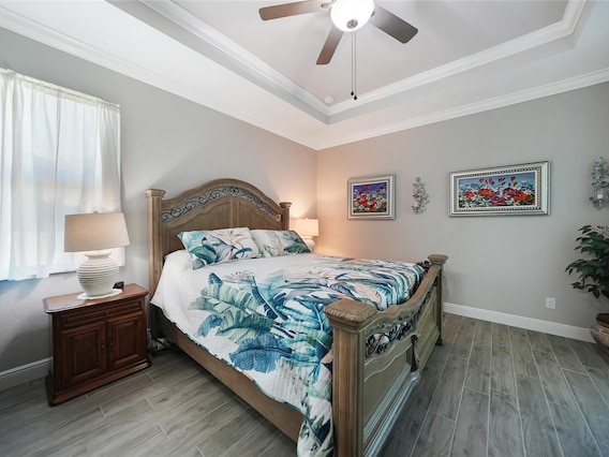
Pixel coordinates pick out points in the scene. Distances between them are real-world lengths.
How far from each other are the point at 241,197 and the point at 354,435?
9.06 feet

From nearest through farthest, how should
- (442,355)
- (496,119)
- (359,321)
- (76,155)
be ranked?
1. (359,321)
2. (76,155)
3. (442,355)
4. (496,119)

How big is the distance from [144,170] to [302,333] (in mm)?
2302

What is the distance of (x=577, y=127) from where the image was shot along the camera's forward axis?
2729 millimetres

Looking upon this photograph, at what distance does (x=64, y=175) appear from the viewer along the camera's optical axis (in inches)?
73.7

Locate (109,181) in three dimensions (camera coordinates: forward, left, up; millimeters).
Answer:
(2106, 1744, 417)

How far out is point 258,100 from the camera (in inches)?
119

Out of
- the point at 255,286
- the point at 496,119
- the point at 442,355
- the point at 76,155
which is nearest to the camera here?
the point at 255,286

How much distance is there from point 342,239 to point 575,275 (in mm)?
2729

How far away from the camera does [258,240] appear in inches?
114

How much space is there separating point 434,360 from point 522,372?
619mm

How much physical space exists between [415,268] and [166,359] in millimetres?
2329

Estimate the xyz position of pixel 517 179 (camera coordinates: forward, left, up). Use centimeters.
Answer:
(300, -244, 56)

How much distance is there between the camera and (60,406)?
1526 millimetres

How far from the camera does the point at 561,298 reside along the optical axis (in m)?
2.80

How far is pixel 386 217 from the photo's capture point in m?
3.91

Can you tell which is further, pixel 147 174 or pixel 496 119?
pixel 496 119

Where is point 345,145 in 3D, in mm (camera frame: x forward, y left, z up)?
(4371, -703, 1453)

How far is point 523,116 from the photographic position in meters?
2.97

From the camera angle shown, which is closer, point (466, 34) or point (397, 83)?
point (466, 34)

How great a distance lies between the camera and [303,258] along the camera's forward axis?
2777 mm

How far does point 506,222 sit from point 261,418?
3.33m

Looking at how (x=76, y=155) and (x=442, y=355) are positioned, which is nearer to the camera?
(x=76, y=155)
